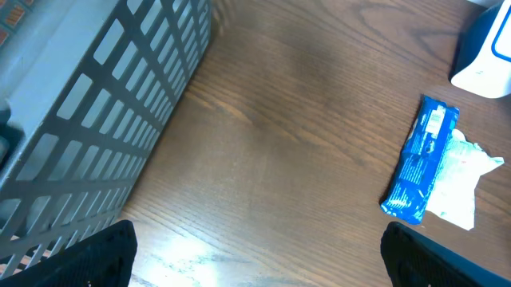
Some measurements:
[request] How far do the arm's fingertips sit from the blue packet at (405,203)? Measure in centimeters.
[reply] 34.3
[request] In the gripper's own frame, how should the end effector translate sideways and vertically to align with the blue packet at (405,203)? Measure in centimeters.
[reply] 20.8 right; 16.3 down
